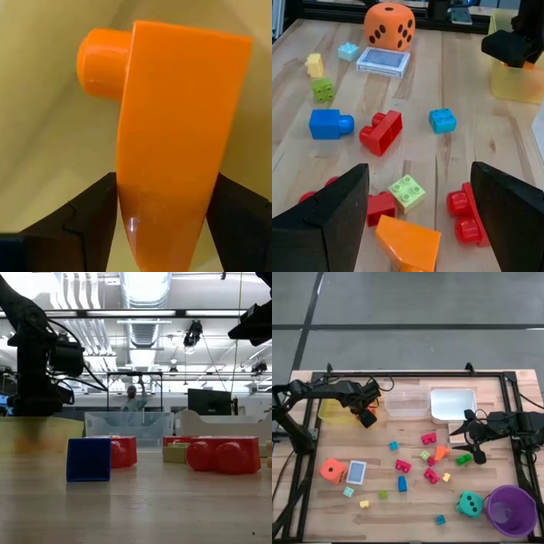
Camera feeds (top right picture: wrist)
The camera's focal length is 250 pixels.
Q: How much more must the gripper move forward for its fingers to be level with the orange wedge block located at (407, 242)? Report lengths in m. A rough figure will do. Answer in a sentence.
A: Ignoring sideways offset, the orange wedge block located at (407, 242) is ahead of the fingertips along the approach axis by 0.09 m.
Q: How far is the orange wedge block located at (407, 242) displaced vertically from the end effector's aim, in the end effector frame? Report lengths in m. A rough figure will do. Answer in a sentence.
A: In the wrist view, the vertical jog that puts the tool tip in line with the orange wedge block located at (407, 242) is 0.12 m down.
Q: Needed: the hand-frame displacement taking the fingertips to the light green block located at (407, 193). Report lengths in m. A rough figure will do. Answer in a sentence.
A: Reaching the light green block located at (407, 193) means the fingers travel 0.00 m left, 0.11 m down and 0.14 m forward.
